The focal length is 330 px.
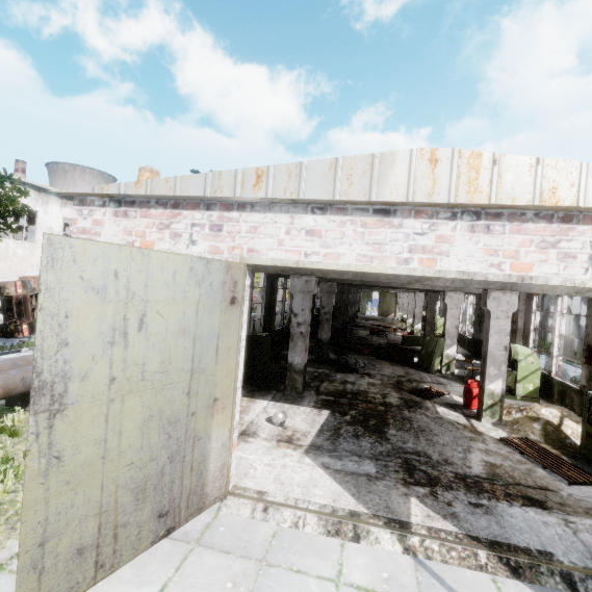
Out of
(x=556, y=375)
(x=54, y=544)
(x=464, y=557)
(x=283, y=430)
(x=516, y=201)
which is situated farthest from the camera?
(x=556, y=375)

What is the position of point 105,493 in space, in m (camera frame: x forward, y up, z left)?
(3.90, -2.24, 2.15)

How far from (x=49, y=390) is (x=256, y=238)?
11.0 ft

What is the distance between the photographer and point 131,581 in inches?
162

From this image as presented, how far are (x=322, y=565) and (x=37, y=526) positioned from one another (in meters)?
3.34

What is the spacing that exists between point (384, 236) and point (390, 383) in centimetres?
968

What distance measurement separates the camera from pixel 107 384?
381 centimetres

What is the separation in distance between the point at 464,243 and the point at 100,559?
6.06 m

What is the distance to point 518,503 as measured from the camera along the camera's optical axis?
19.5ft

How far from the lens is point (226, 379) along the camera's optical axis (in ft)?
17.6

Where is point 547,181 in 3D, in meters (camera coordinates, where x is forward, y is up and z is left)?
(4.29, 1.53, -3.36)

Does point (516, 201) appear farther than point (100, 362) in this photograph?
Yes

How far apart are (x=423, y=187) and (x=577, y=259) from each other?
2.31m

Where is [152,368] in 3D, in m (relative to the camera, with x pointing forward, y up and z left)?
(4.25, -0.90, 1.79)

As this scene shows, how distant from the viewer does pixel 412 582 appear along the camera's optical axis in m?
4.31

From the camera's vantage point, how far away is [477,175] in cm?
449

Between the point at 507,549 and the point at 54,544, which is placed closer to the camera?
the point at 54,544

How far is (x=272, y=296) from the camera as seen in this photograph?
17.4 metres

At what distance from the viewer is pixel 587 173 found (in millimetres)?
4182

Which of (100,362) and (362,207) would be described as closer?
(100,362)

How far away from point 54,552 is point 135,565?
1.20m

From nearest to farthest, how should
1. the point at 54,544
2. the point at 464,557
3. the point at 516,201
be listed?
the point at 54,544 → the point at 516,201 → the point at 464,557

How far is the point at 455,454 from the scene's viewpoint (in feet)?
25.1
